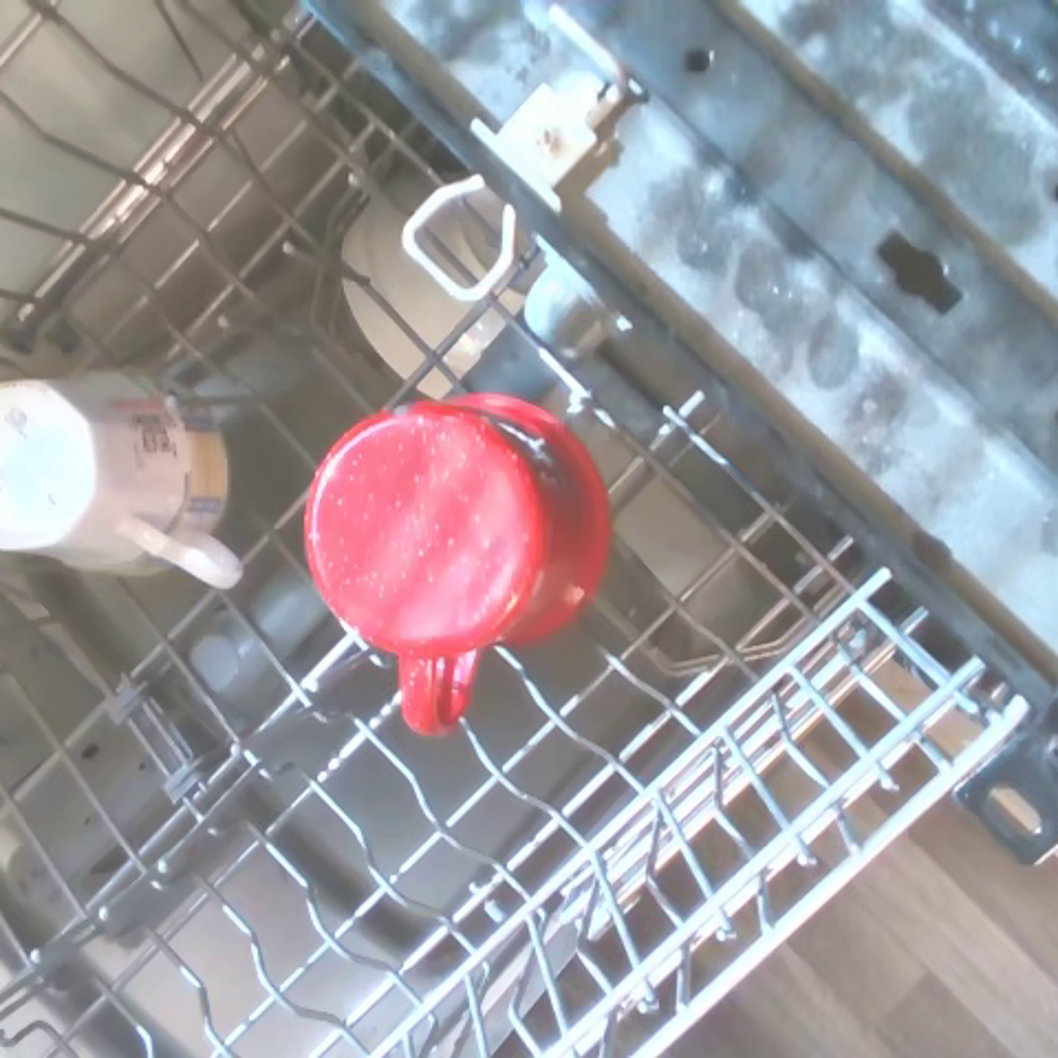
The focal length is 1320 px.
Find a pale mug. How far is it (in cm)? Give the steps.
Pixel: (58, 472)
Endpoints: (84, 571), (107, 372)
Size in pixels = sqrt((107 - 84)^2 + (571 - 372)^2) = 200 px
True size ≈ 7.5 cm
Distance = focal length * true size / size in pixels = 1320 * 7.5 / 200 = 49.5 cm
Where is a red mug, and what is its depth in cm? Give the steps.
Pixel: (452, 545)
Endpoints: (350, 427), (543, 636)
Size in pixels = sqrt((543 - 350)^2 + (636 - 427)^2) = 284 px
True size ≈ 9.5 cm
Distance = focal length * true size / size in pixels = 1320 * 9.5 / 284 = 44.2 cm
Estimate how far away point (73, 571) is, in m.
0.57
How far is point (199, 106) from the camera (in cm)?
55.2
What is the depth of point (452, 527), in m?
0.40
